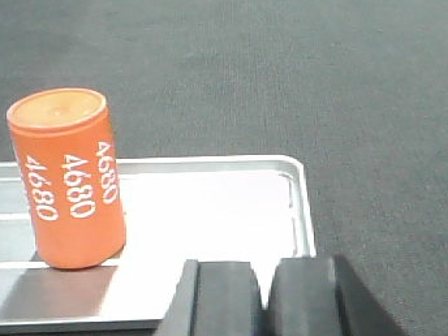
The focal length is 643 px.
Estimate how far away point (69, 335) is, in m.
0.289
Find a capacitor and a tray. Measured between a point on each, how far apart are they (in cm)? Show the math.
Capacitor: at (68, 177), depth ≈ 30.1 cm
Tray: at (219, 224), depth ≈ 35.9 cm
Offset across the image ≈ 7.4 cm
Depth offset = 35.9 - 30.1 = 5.8 cm
Total distance = √(offset across the image² + depth offset²) = √(7.4² + 5.8²) = 9.4 cm
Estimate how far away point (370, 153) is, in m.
0.432
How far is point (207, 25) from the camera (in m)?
0.676
